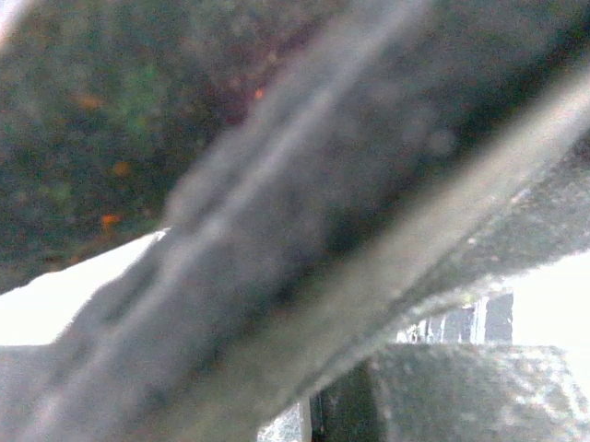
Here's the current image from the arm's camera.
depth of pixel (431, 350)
From the lens, pixel (431, 350) is about 3.4 cm away.
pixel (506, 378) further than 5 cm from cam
No.
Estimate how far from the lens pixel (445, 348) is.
The estimated depth of pixel (445, 348) from the camera is 3.4 cm.
